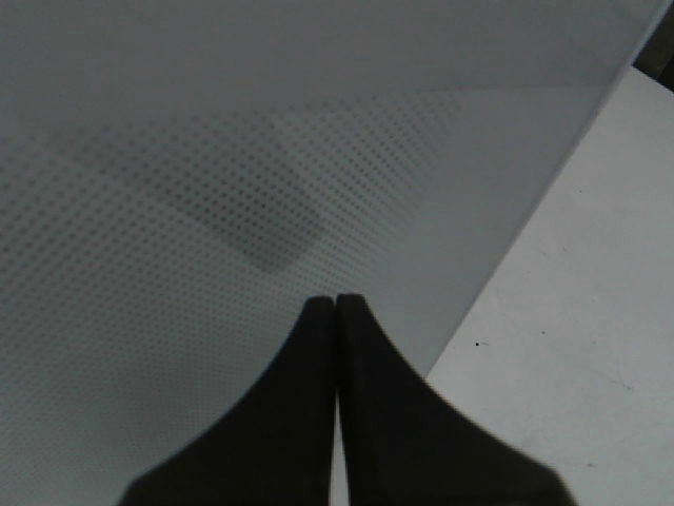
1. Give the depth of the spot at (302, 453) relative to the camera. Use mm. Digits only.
63
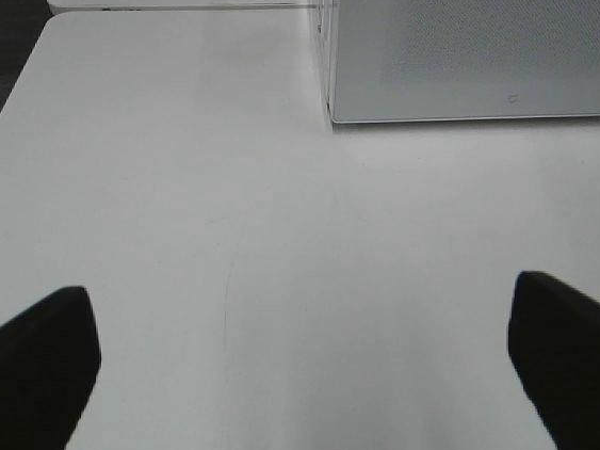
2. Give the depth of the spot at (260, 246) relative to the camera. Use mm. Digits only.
448
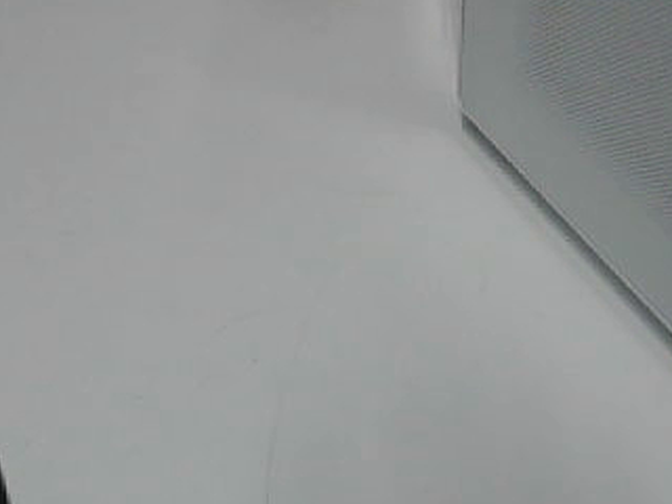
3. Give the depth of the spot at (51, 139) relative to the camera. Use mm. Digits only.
561
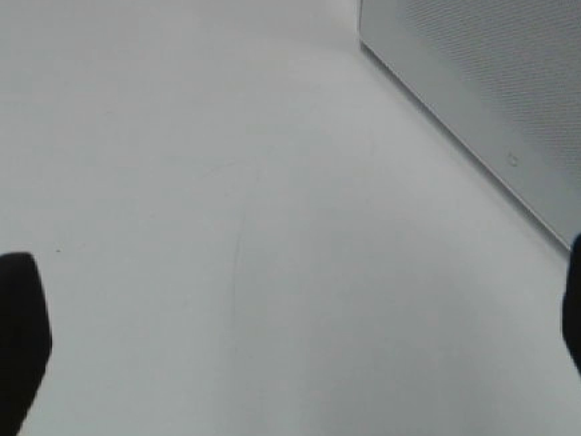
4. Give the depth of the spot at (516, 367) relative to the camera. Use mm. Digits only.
372
